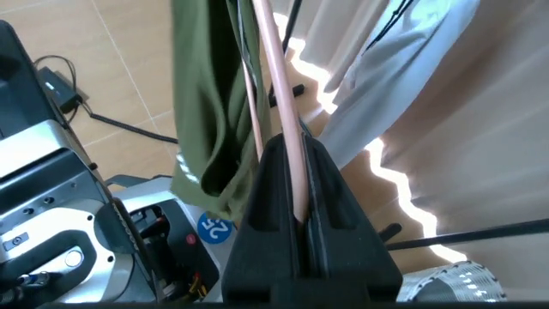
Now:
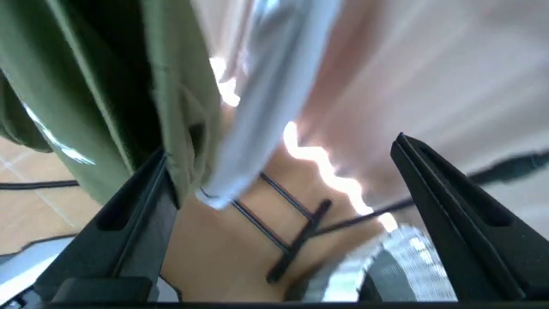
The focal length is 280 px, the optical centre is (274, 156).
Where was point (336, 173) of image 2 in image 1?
[413, 201]
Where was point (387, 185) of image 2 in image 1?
[466, 228]
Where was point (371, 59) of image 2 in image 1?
[479, 95]
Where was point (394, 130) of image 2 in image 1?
[488, 171]
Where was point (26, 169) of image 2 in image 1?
[162, 125]
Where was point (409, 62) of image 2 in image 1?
[521, 104]
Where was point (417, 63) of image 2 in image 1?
[530, 107]
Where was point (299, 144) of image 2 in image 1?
[382, 164]
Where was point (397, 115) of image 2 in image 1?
[495, 156]
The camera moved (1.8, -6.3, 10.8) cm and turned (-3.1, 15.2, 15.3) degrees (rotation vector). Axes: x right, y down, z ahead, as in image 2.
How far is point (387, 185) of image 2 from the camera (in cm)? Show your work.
In image 1: (466, 228)
Lens distortion: small
Corrected for the turn = (466, 228) rotated by (3.1, -15.2, -15.3) degrees = (380, 167)
Parallax in y = 167 - 185 = -18 px
Pixels from centre = 167 - 156 = 11 px
Depth = (focal length * move down - pixels from centre * move ahead) / parallax = (280 * (-6.3) - 11 * 10.8) / (-18) = (-1764 - 118.8) / (-18) = -1882.8 / (-18) = 104.6 cm
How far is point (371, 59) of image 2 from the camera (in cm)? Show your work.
In image 1: (479, 95)
Lens distortion: small
Corrected for the turn = (479, 95) rotated by (3.1, -15.2, -15.3) degrees = (363, 51)
Parallax in x = 363 - 371 = -8 px, too small to triangulate
Estimated depth ≈ 73.0 cm
